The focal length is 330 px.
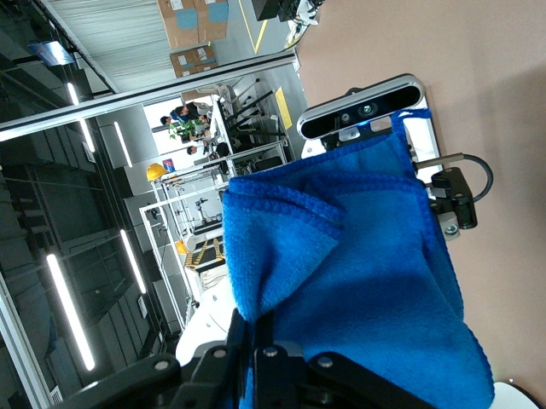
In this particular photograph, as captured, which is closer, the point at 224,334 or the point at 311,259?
the point at 311,259

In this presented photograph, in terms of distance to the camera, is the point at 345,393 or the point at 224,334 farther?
the point at 224,334

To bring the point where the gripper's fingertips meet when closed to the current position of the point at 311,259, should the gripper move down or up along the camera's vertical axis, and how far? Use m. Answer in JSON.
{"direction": "up", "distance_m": 0.036}

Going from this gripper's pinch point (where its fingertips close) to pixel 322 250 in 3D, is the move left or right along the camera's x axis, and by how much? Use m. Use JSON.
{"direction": "right", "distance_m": 0.032}

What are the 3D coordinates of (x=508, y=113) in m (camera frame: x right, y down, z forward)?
(0.354, -0.140, 0.495)

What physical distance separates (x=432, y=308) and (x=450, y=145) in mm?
559

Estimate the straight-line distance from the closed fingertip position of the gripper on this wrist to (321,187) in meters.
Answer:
0.078

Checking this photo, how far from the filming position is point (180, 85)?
3.810 ft

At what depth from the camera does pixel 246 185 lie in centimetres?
14.9

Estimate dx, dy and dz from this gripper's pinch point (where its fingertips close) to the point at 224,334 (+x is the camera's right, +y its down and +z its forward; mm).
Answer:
(-41, 72, 173)

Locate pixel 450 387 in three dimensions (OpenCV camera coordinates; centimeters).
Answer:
(8.1, 8.4, 15.1)

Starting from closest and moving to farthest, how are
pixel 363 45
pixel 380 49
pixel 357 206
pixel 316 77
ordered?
pixel 357 206 < pixel 380 49 < pixel 363 45 < pixel 316 77

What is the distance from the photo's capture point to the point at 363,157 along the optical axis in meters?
0.183

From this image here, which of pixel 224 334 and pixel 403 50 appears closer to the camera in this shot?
pixel 224 334

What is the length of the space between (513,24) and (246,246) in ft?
1.741

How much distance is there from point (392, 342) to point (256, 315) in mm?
65

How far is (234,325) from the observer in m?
0.142

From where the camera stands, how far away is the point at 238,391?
120 millimetres

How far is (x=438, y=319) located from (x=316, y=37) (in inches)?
40.59

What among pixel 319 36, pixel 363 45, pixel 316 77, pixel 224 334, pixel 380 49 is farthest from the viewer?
pixel 316 77

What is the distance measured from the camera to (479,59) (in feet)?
1.686

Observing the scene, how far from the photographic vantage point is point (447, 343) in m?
0.155

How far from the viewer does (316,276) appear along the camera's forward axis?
0.532 feet

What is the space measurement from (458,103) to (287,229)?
22.39 inches

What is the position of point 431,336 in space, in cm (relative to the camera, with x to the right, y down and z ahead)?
(7.4, 6.2, 15.5)

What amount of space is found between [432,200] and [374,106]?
8.9cm

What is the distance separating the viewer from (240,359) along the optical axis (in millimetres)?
122
